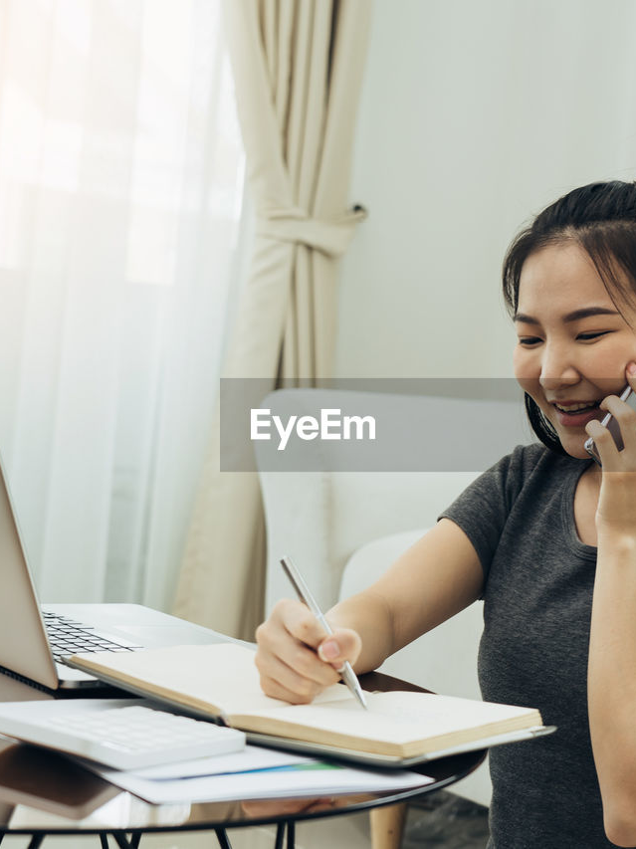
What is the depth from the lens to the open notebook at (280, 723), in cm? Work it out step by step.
Edges: (78, 653), (491, 745)
Physical span across the line of sight ~ 25.6 cm
Span in the image = sqrt((491 - 78)**2 + (745 - 653)**2) = 423 px
Focal length ~ 1140 px
Depth = focal length * physical span / span in the image = 1140 * 25.6 / 423 = 69.0 cm
